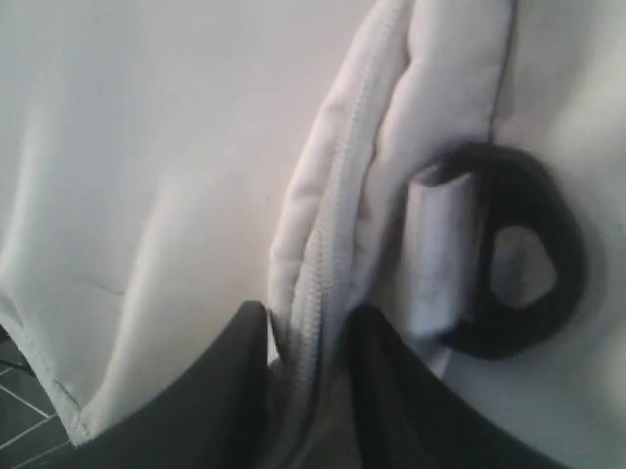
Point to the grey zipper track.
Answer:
[337, 195]

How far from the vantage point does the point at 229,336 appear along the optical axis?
97 mm

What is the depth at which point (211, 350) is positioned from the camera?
9.1 centimetres

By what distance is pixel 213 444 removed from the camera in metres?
0.063

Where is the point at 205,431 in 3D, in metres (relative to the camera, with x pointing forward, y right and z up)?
(0.066, -0.014, -0.029)

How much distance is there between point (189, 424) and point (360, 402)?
41 mm

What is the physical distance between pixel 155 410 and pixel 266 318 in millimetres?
41

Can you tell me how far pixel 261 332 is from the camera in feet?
0.336

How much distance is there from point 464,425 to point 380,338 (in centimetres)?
2.9

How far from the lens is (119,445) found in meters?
0.061

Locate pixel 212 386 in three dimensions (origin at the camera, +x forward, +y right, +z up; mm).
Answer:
(79, -16, -28)

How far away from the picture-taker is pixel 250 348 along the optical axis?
9.3 centimetres

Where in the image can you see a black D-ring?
(534, 265)

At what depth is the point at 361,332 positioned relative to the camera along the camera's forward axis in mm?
103

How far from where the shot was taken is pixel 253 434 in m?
0.101
